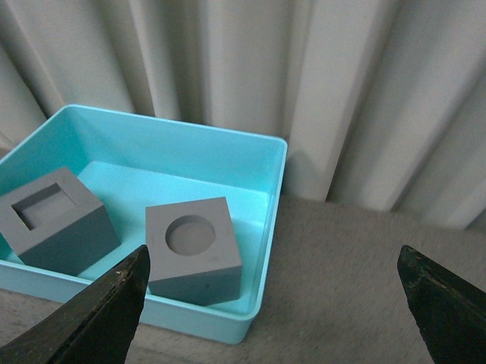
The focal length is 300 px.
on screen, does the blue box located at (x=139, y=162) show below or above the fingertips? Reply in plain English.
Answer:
In the image, the blue box located at (x=139, y=162) is above the fingertips.
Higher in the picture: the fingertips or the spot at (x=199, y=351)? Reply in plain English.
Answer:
The fingertips are higher in the picture.
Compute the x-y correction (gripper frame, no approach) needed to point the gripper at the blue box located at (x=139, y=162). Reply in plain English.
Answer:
Go 0.17 metres left and 0.14 metres down.
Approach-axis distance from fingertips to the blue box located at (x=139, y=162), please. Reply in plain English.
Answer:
0.35 metres from the fingertips.
